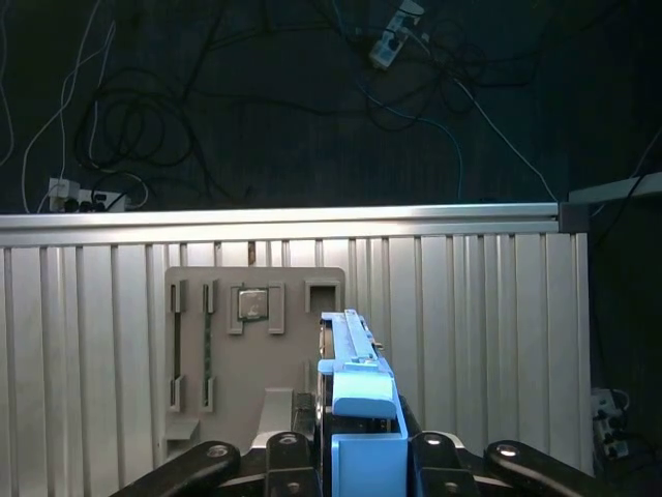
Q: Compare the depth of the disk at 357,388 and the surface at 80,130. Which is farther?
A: The surface at 80,130 is farther.
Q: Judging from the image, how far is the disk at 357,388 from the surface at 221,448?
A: 3.9 centimeters or so.
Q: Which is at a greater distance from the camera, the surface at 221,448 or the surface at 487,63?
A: My answer is the surface at 487,63.
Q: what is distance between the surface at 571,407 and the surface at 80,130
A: I'd say 147.6 centimeters.
